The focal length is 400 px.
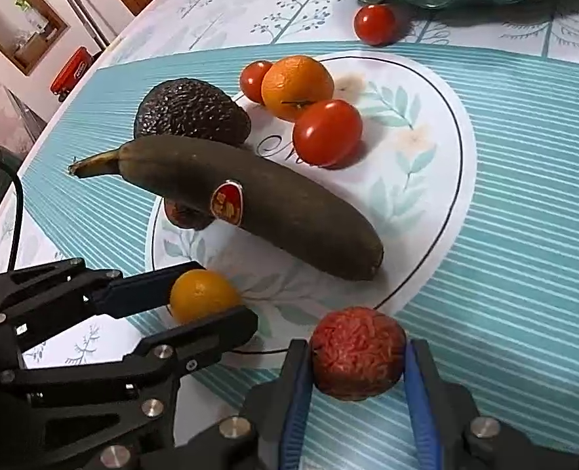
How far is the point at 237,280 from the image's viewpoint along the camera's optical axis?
0.200 metres

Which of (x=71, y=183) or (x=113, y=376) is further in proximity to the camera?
(x=71, y=183)

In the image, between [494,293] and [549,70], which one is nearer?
[494,293]

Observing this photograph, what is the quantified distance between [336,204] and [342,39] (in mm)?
162

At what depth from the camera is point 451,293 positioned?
0.473ft

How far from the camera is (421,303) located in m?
0.149

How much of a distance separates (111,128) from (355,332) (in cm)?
36.7

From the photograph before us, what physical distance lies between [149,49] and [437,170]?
43.1cm

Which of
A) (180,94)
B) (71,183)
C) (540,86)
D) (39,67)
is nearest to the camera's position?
(540,86)

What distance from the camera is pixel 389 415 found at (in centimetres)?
13.4

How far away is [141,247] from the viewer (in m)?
0.254

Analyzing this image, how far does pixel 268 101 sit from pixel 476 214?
128 millimetres

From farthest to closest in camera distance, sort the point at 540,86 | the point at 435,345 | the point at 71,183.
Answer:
the point at 71,183
the point at 540,86
the point at 435,345

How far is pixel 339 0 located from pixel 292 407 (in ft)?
1.033

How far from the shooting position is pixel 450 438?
0.071m

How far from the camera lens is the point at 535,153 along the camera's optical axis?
0.151 meters

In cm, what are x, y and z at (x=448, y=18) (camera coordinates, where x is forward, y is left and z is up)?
(22.1, -9.9, 14.5)

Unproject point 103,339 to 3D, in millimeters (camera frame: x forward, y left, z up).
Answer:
(235, 123, -66)

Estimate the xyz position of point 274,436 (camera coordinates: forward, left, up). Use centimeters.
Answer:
(7.7, 0.4, -4.2)

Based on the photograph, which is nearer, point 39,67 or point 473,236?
point 473,236

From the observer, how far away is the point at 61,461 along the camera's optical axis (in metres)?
0.087

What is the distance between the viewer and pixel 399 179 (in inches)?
7.11

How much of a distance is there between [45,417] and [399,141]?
0.191m
